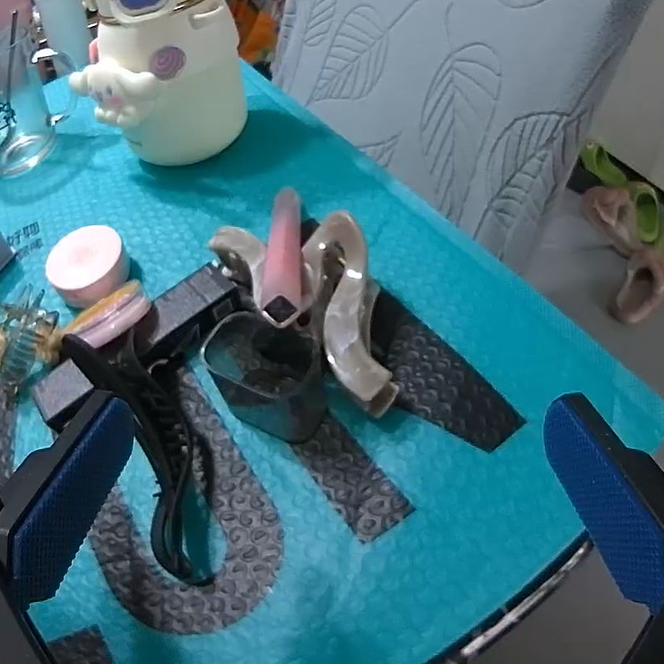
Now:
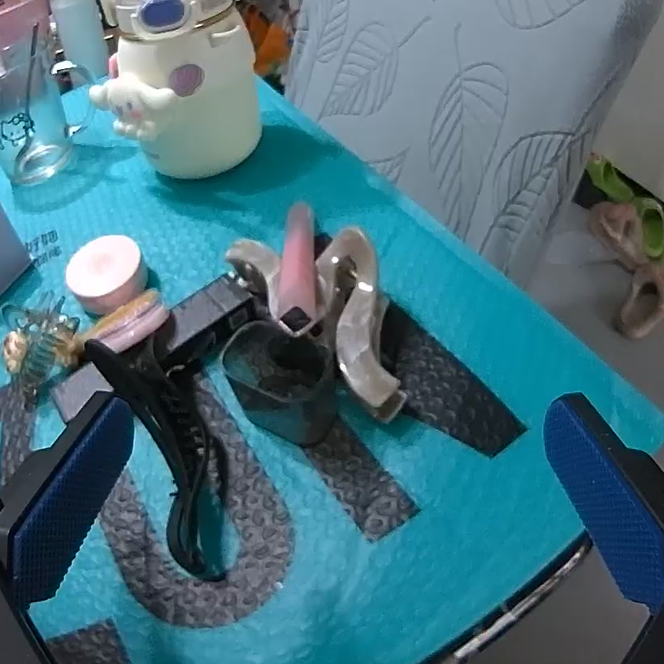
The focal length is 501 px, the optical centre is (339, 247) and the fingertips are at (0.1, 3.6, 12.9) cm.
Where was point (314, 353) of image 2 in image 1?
[300, 345]
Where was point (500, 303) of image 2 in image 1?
[496, 291]
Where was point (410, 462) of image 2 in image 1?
[404, 459]
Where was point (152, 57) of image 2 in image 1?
[132, 40]
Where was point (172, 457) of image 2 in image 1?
[155, 457]
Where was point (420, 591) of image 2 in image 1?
[417, 596]
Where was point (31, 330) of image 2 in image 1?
[10, 326]
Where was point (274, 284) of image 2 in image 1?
[258, 273]
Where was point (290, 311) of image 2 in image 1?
[274, 301]
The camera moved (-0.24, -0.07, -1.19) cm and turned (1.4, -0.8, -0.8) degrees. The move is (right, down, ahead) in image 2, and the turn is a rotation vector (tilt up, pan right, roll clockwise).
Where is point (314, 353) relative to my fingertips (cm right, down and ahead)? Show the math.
Match in image 1: (300, 345)
Lens distortion: small
With the camera's turn undone = (300, 345) rotated by (-1.4, 0.8, 0.8) degrees = (305, 357)
Parallax in x = 305 - 314 = -9 px, too small to triangulate
Estimated depth ~ 21.2 cm
Right of the camera = (x - centre x) * depth / focal length = (314 - 339) * 21.2 / 501 = -1.1 cm
Down from the camera = (y - centre y) * depth / focal length = (353 - 247) * 21.2 / 501 = 4.5 cm
Offset = (right, down, depth) - fingertips = (-1.1, 4.5, 21.2) - (0.1, 3.6, 12.9) = (-1.2, 0.9, 8.3) cm
Between the fingers? no
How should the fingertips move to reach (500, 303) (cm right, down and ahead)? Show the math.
Match in image 1: (496, 291)
Lens distortion: small
With the camera's turn undone = (496, 291) rotated by (-1.4, 0.8, 0.8) degrees = (503, 306)
Parallax in x = 503 - 500 = 3 px, too small to triangulate
Estimated depth ~ 25.9 cm
Right of the camera ~ 8.7 cm
Down from the camera ~ 3.0 cm
Offset = (right, down, depth) - fingertips = (8.7, 3.0, 25.9) - (0.1, 3.6, 12.9) = (8.6, -0.6, 13.0) cm
Between the fingers? no
